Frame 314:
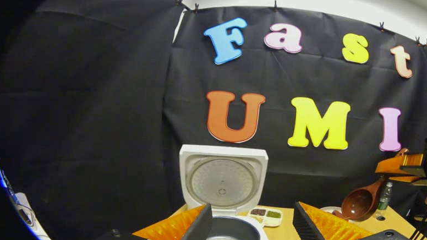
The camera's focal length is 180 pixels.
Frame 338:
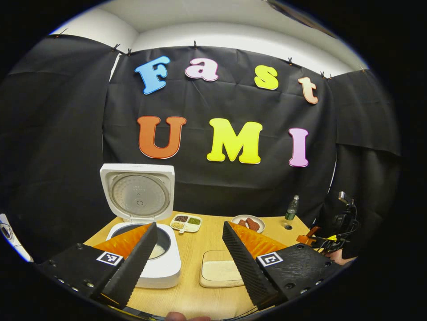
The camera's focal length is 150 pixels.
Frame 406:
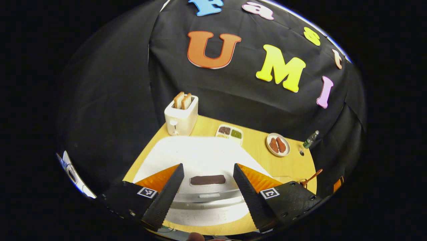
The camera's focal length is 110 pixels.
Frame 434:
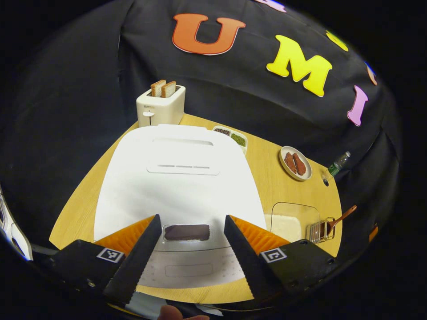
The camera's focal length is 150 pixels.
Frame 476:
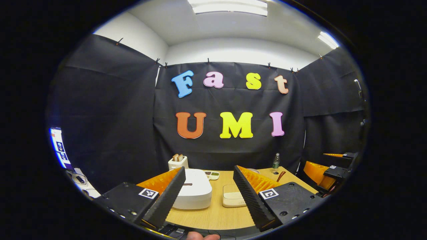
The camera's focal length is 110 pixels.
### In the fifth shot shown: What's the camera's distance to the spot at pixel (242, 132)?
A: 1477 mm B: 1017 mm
B

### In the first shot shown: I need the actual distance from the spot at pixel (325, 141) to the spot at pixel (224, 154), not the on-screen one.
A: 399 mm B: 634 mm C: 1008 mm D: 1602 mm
B

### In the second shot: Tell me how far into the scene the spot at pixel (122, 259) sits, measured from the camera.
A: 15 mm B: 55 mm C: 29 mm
B

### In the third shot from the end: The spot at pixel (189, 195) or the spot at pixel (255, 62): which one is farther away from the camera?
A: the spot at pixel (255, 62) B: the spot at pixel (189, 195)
A

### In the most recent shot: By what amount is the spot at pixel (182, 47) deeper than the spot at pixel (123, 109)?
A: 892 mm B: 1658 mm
A

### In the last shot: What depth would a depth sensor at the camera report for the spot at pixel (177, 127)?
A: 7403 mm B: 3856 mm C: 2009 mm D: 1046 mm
D

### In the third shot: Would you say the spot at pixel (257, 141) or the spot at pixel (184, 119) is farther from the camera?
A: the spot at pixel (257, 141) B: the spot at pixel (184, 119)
A

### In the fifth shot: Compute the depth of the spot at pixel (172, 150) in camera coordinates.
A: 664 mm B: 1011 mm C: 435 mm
B

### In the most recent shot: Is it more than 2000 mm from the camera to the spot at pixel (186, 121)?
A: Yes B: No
B

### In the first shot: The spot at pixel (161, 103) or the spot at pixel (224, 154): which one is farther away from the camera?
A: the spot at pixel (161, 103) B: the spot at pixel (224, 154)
A

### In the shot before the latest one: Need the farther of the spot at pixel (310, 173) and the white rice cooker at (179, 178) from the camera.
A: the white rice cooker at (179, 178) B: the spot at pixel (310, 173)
B

